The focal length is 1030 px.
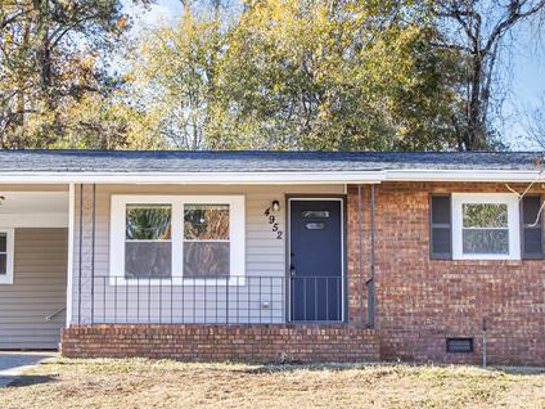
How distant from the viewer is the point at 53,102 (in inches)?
1051

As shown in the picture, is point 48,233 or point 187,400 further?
point 48,233

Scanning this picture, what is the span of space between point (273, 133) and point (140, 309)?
1041 centimetres

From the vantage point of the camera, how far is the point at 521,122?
27057mm

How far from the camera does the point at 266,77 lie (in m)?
24.6

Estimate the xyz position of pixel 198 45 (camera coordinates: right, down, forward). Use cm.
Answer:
(-177, -381, 2514)

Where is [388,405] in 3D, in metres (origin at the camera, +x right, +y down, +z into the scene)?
(1.04, 1.79, 9.11)

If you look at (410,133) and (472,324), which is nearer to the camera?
(472,324)

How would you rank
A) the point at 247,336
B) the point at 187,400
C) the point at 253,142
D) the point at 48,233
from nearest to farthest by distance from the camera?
the point at 187,400 → the point at 247,336 → the point at 48,233 → the point at 253,142

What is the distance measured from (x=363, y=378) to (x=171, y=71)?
15372mm

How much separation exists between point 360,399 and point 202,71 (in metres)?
16.5

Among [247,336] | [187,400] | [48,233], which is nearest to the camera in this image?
[187,400]

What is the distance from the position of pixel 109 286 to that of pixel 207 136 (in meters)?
10.1

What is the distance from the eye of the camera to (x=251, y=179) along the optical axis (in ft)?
47.1

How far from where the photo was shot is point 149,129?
81.7 feet

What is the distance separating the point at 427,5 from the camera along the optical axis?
27.4 m

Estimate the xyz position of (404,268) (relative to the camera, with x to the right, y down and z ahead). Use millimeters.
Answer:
(1872, 904, 14601)

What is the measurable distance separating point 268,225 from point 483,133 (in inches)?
542

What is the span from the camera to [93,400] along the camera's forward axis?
981 centimetres

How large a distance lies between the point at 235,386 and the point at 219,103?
578 inches

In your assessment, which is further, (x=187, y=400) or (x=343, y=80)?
(x=343, y=80)

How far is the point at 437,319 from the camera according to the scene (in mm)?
14432

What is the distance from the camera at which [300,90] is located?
81.7 ft
